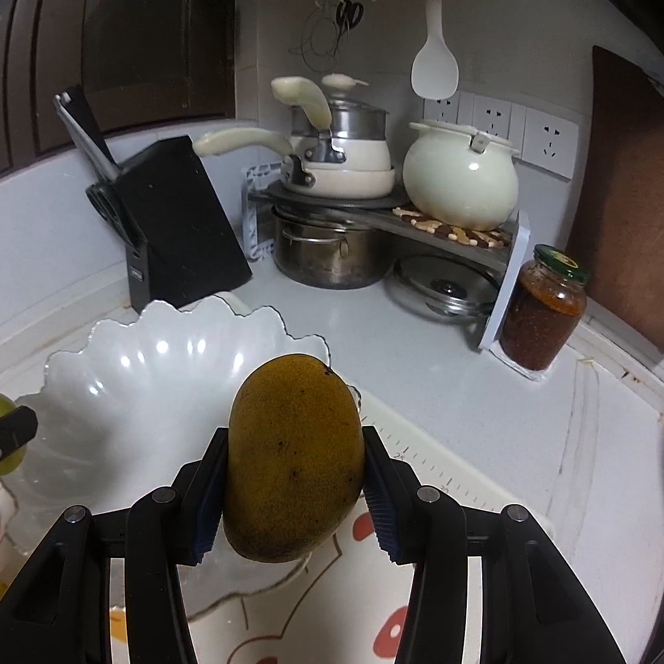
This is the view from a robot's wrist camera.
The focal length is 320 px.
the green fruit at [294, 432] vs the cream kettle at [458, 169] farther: cream kettle
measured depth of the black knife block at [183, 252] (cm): 35.8
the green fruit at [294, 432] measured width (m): 0.043
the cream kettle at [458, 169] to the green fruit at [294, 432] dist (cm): 34.9
